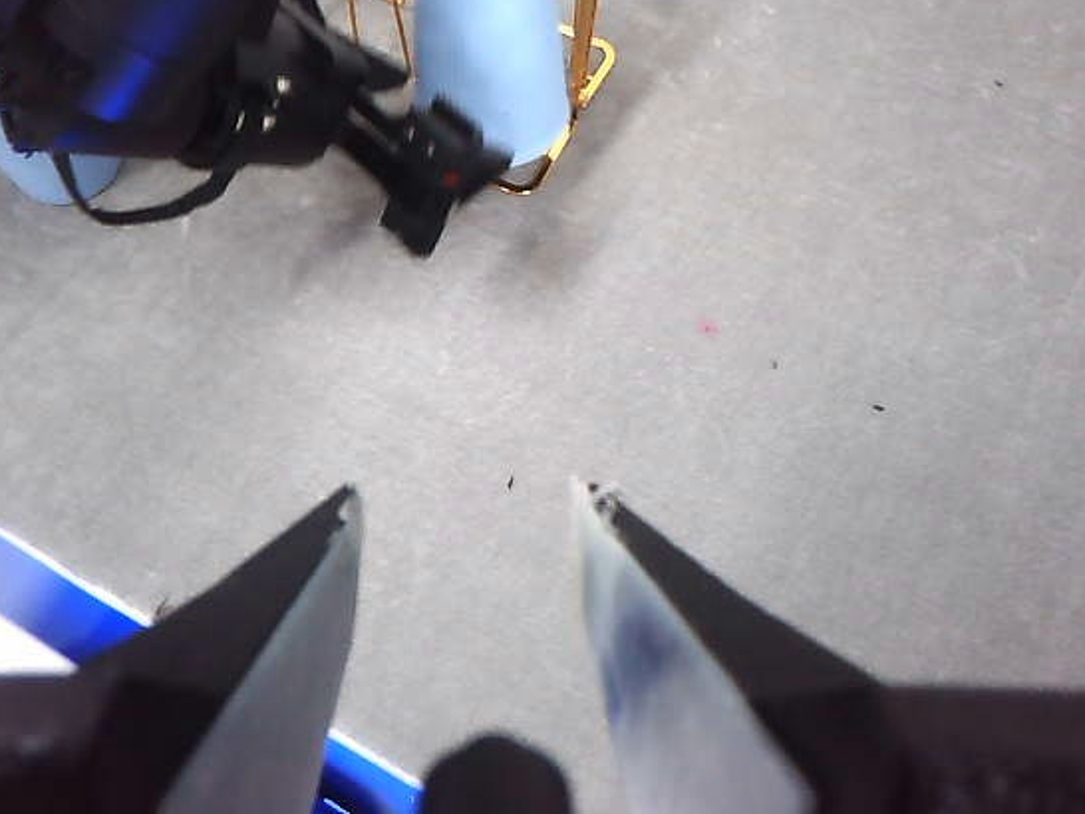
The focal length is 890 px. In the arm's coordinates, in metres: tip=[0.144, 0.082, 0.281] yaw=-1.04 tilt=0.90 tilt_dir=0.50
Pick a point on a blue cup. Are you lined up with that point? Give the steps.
Blue cup: at (487, 10)
Spot straight below the gripper: (448, 733)
Error right in the image ≈ 0.008 m
Error up in the image ≈ 0.269 m
Image right, in the arm's axes = (cos(yaw), sin(yaw)) = (cos(-1.04), sin(-1.04)) = (0.506, -0.862)
Image up, in the arm's axes = (-sin(yaw), cos(yaw)) = (0.862, 0.506)
Move = error right * image right + error up * image up = 0.008 * (0.506, -0.862) + 0.269 * (0.862, 0.506) = (0.236, 0.129) m
New position = tip + move = (0.144, 0.082) + (0.236, 0.129) = (0.380, 0.211) m
Distance to move = sqrt(0.236^2 + 0.129^2) = 0.269 m
Lined up (within 0.02 m)? 0.269 >= 0.02, so no
